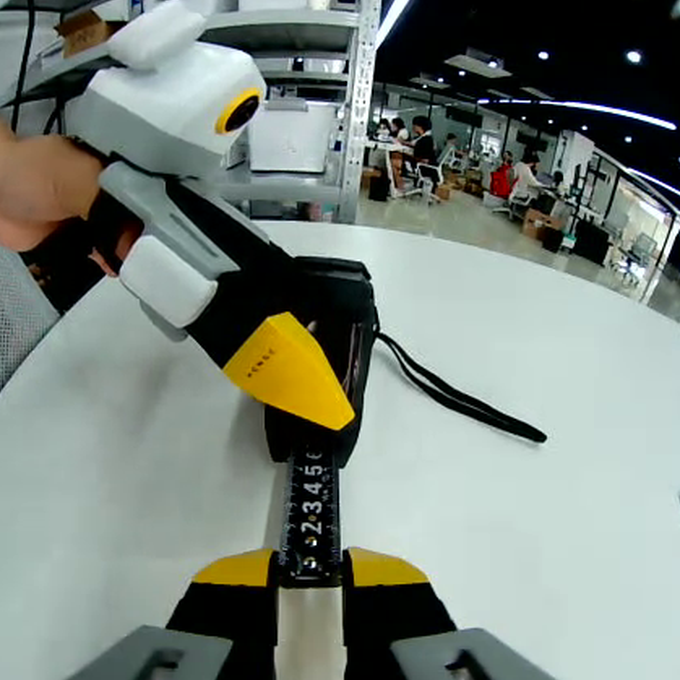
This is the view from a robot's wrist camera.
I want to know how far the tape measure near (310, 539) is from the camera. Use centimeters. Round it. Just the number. 12
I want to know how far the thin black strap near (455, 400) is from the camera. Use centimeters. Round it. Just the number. 21
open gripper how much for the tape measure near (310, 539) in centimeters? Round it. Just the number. 2
